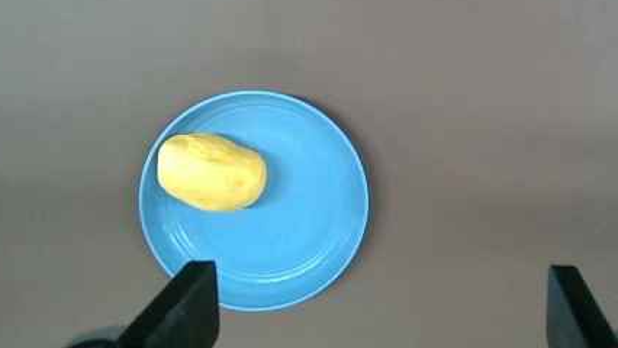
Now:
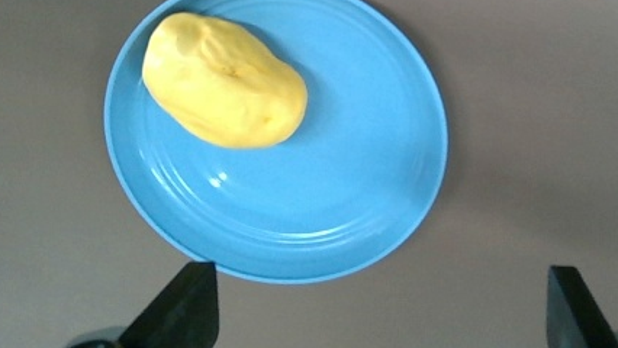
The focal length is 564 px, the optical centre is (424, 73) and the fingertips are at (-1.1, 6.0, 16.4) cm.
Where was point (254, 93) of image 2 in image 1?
[228, 167]
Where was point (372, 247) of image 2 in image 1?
[330, 271]
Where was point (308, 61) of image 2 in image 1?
[263, 146]
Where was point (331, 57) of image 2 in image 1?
[277, 139]
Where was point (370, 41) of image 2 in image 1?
[302, 122]
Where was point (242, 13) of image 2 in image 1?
[213, 126]
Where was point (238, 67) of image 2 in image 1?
[214, 154]
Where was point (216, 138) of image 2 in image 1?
[211, 204]
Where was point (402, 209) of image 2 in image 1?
[346, 239]
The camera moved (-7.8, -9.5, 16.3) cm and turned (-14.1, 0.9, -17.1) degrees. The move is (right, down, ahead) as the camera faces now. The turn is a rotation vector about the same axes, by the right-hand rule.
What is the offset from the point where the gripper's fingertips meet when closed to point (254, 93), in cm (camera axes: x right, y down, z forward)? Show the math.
Same point in image 1: (228, 167)
Lens distortion: small
Without the rotation = (228, 167) rotated by (14.1, -0.9, 17.1) degrees = (219, -34)
Parallax in y = -34 - 93 = -127 px
Pixels from centre = -34 - 73 = -107 px
Depth = (focal length * move down - pixels from centre * move ahead) / parallax = (564 * (-9.5) - (-107) * 16.3) / (-127) = (-5358 - (-1744.1)) / (-127) = -3613.9 / (-127) = 28.5 cm
Right of the camera = (x - centre x) * depth / focal length = (254 - 424) * 28.5 / 564 = -8.6 cm
Down from the camera = (y - centre y) * depth / focal length = (93 - 73) * 28.5 / 564 = 1.0 cm
From the fingertips = (right, down, depth) - fingertips = (-8.6, 1.0, 28.5) - (-1.1, 6.0, 16.4) = (-7.5, -5.0, 12.1) cm
If I closed now, would that point be between the fingertips? no
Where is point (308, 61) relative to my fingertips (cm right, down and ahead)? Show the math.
Same point in image 1: (263, 146)
Lens distortion: small
Without the rotation = (263, 146) rotated by (14.1, -0.9, 17.1) degrees = (258, -44)
Parallax in y = -44 - 61 = -105 px
Pixels from centre = -44 - 73 = -117 px
Depth = (focal length * move down - pixels from centre * move ahead) / parallax = (564 * (-9.5) - (-117) * 16.3) / (-105) = (-5358 - (-1907.1)) / (-105) = -3450.9 / (-105) = 32.9 cm
Right of the camera = (x - centre x) * depth / focal length = (308 - 424) * 32.9 / 564 = -6.8 cm
Down from the camera = (y - centre y) * depth / focal length = (61 - 73) * 32.9 / 564 = -0.7 cm
From the fingertips = (right, down, depth) - fingertips = (-6.8, -0.7, 32.9) - (-1.1, 6.0, 16.4) = (-5.7, -6.7, 16.5) cm
If I closed now, would that point be between the fingertips? no
